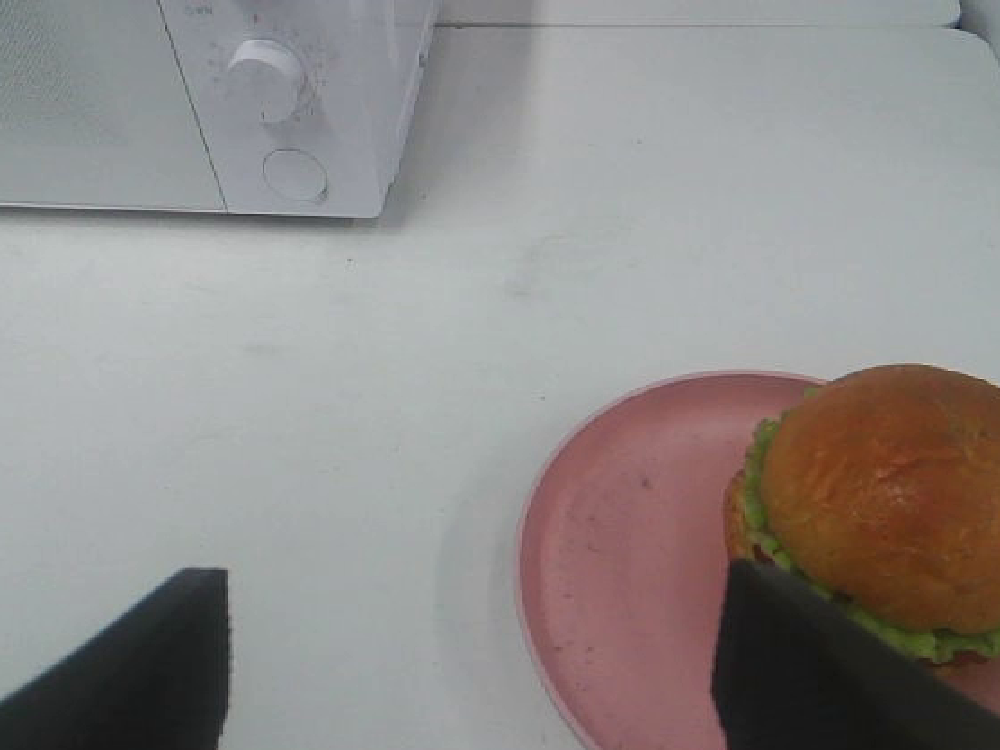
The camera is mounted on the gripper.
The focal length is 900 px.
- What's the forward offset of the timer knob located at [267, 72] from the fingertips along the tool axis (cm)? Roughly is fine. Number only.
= 37
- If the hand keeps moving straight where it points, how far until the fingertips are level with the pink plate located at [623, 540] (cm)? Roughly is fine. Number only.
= 24
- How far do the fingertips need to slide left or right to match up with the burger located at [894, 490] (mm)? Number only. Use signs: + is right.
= 139
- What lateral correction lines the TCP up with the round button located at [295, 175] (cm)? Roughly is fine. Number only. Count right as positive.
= -9
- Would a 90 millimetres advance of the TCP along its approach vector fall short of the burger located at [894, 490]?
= Yes.
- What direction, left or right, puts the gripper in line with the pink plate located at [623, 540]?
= right
